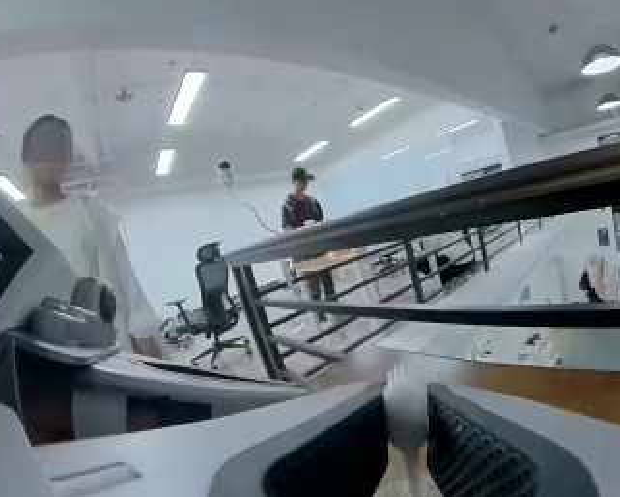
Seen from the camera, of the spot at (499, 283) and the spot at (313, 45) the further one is the spot at (499, 283).
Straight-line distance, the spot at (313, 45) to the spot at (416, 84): 1.11 meters.
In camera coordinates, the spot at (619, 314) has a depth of 0.25 meters.
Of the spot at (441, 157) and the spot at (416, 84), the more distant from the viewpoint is the spot at (441, 157).
